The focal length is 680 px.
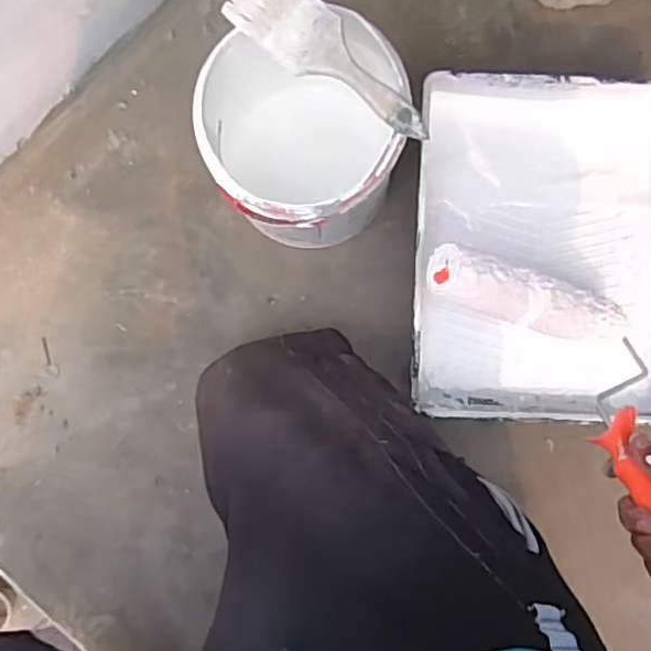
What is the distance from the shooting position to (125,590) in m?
0.712

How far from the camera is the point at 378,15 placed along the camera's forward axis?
30.00 inches

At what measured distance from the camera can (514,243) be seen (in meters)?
0.715

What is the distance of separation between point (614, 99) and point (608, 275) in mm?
179

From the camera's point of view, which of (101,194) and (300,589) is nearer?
(300,589)

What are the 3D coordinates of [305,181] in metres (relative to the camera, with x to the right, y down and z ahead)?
(-0.021, -0.157, 0.740)

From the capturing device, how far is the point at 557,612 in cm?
46.3

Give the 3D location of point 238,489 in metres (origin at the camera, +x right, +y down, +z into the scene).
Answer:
(-0.071, 0.135, 0.559)

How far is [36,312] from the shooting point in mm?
732

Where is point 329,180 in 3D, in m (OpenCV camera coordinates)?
(0.005, -0.158, 0.738)

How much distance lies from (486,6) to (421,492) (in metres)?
0.552

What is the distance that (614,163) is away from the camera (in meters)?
0.699

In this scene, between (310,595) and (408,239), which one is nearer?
(310,595)

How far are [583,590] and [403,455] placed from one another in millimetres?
356

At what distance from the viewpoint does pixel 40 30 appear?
628mm

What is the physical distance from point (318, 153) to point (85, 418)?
374mm

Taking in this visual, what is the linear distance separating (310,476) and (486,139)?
1.320ft

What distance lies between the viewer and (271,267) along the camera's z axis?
2.421 feet

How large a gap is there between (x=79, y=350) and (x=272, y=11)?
39.8 centimetres

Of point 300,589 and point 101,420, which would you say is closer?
point 300,589

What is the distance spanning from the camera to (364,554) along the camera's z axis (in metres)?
0.484
